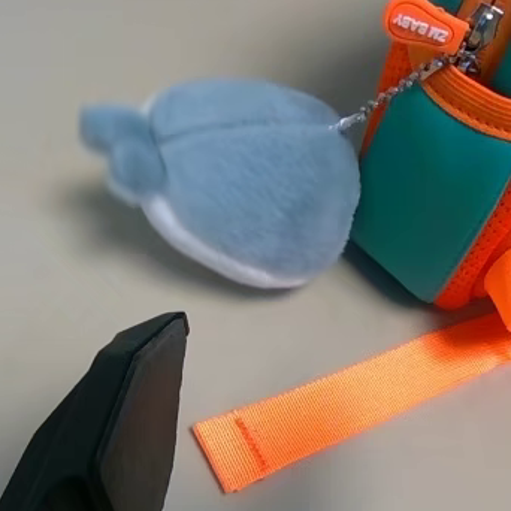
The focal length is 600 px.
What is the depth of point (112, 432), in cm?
8.4
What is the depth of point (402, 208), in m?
0.234
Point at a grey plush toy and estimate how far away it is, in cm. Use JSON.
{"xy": [239, 168], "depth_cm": 21.7}
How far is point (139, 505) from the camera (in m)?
0.092
